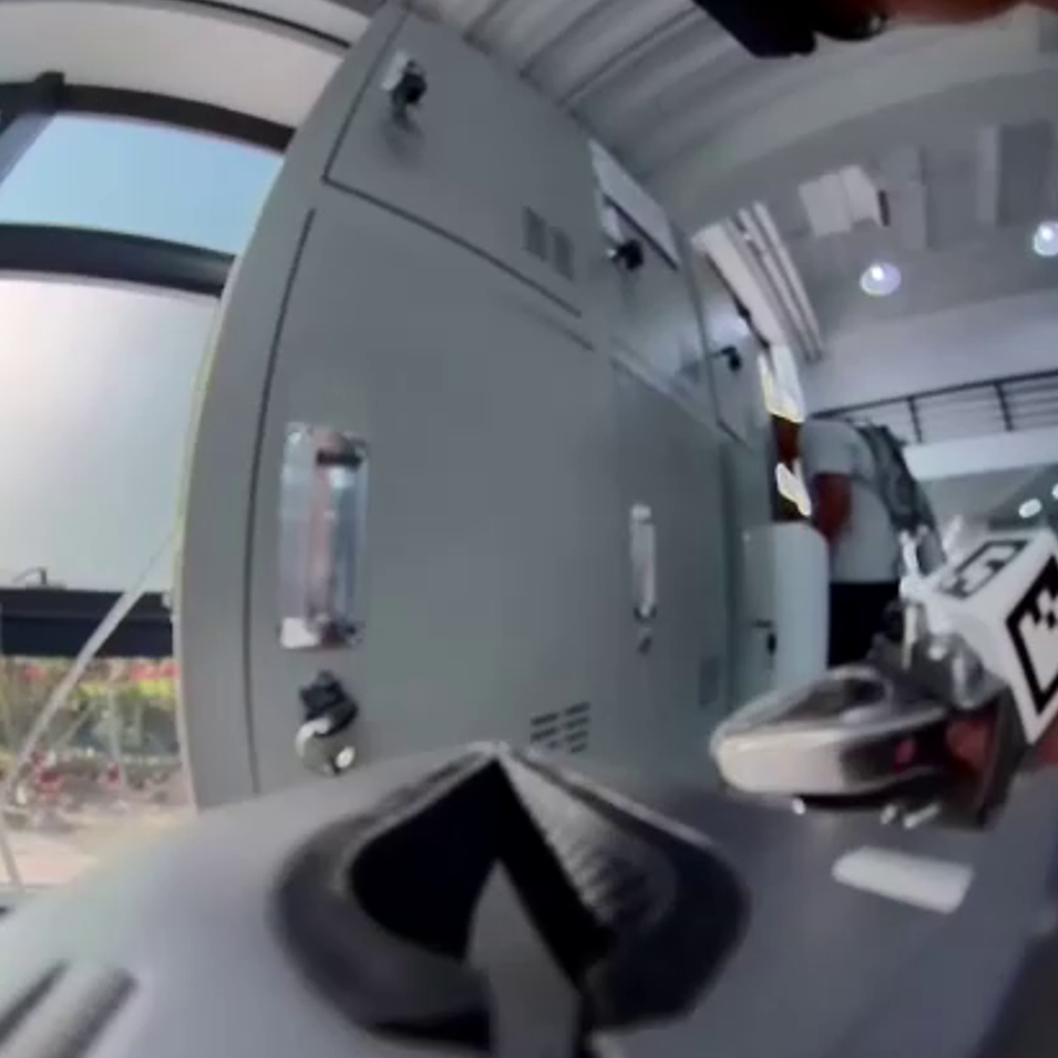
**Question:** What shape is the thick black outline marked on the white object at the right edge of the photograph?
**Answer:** Diamond

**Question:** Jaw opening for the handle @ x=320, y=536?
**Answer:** 0.040 meters

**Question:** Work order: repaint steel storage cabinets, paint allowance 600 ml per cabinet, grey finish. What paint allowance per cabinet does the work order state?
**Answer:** 600 ml per cabinet

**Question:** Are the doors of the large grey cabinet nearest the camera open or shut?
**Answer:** The doors of the nearest grey cabinet are shut.

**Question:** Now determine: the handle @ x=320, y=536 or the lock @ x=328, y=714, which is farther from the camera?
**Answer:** The handle is the more distant one.

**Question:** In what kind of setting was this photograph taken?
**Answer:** Indoors, beside grey cabinets

